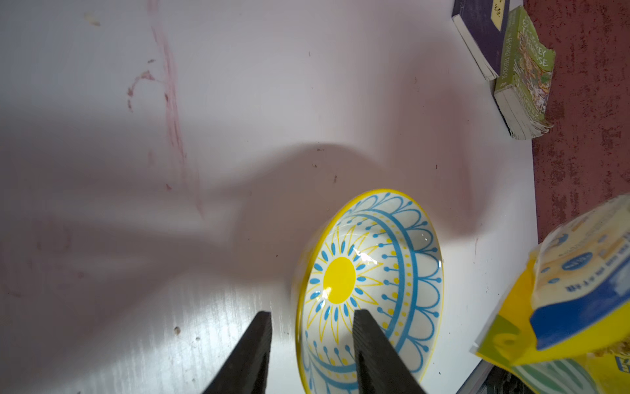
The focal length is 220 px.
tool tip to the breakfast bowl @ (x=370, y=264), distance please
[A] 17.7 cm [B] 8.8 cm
[B] 8.8 cm
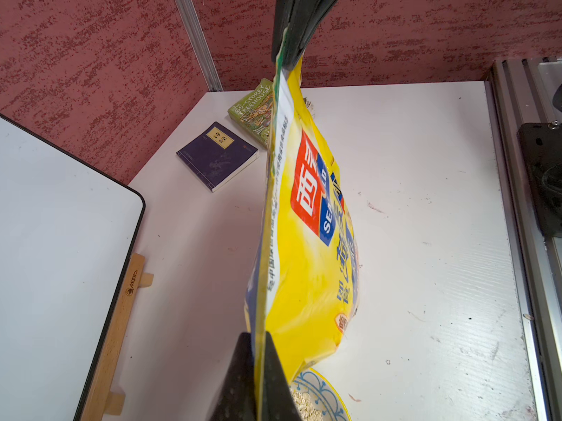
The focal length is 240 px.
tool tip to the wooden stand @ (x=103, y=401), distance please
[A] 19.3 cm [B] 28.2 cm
[B] 28.2 cm
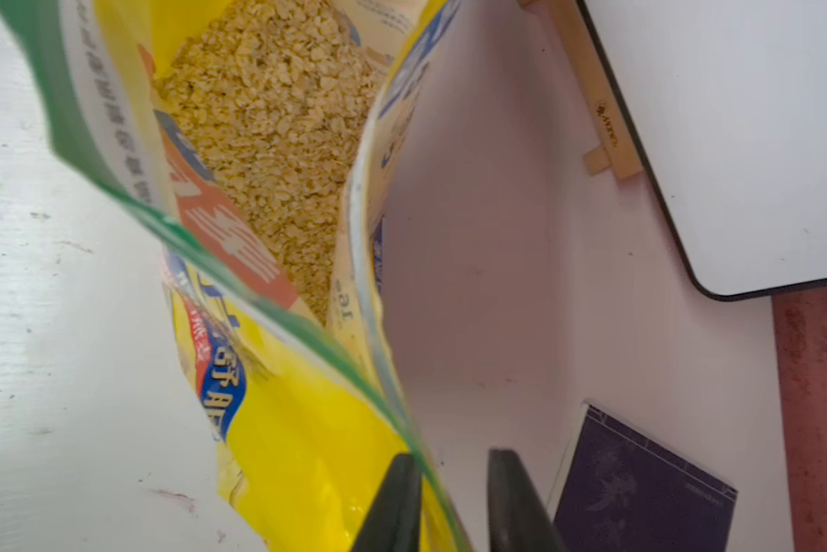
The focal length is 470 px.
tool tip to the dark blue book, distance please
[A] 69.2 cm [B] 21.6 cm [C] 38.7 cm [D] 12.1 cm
[C] 38.7 cm
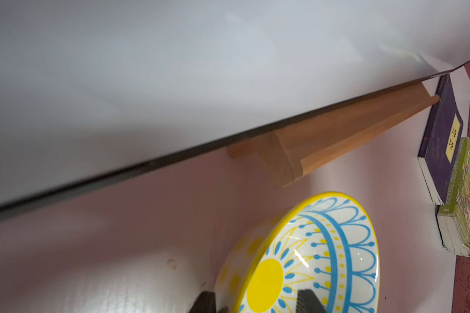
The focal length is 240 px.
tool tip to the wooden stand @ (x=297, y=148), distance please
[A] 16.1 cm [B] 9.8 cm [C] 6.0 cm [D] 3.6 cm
[C] 6.0 cm
